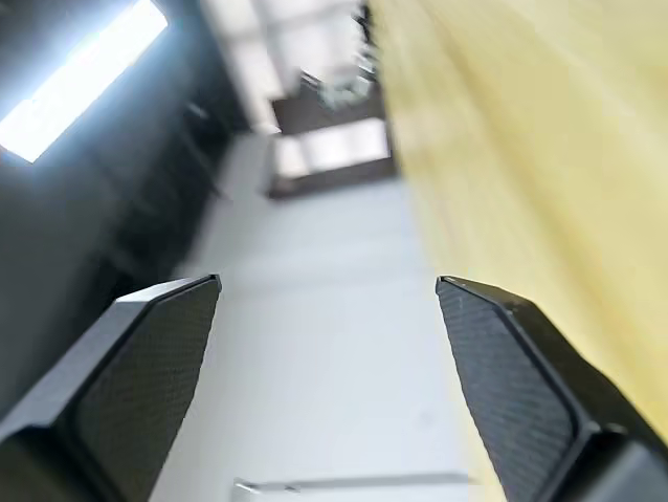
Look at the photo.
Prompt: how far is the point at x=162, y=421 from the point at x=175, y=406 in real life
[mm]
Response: 5 mm.

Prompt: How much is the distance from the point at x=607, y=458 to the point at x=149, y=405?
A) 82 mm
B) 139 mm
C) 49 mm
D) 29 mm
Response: A)

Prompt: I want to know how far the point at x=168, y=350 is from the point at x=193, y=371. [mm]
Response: 14 mm.

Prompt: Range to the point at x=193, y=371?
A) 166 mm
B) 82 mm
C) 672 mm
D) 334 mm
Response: B)

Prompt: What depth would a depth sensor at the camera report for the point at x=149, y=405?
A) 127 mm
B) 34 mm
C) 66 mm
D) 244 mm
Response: C)

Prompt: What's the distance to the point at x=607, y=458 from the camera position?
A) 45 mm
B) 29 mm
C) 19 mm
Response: A)

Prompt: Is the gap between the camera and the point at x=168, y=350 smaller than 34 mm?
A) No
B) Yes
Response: A)

